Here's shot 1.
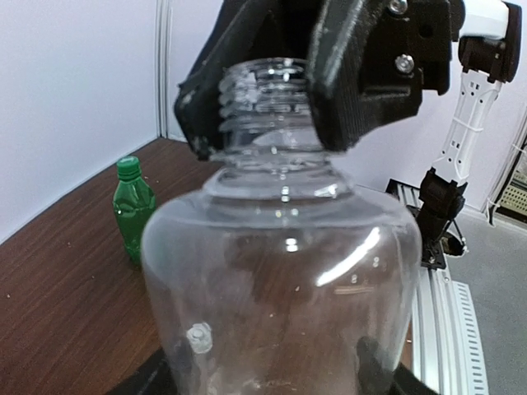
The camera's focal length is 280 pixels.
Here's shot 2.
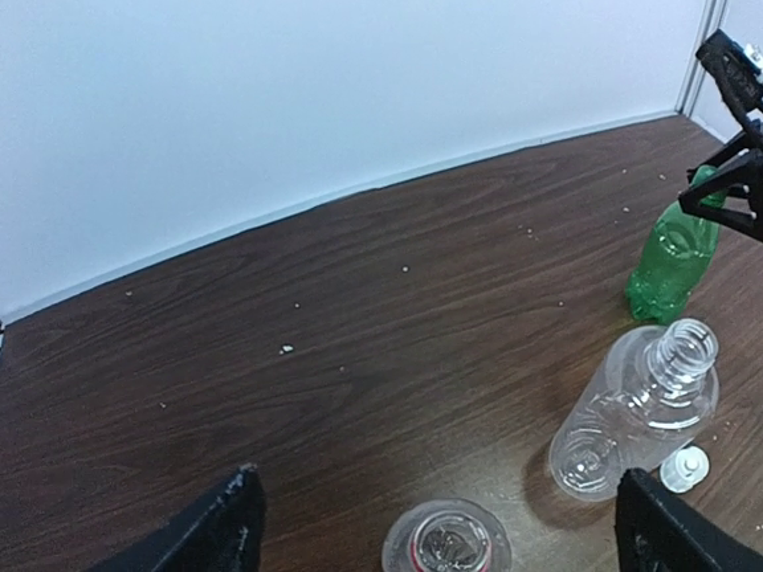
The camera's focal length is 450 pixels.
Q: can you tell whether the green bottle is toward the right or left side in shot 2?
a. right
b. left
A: a
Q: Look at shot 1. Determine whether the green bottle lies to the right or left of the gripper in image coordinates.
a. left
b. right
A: a
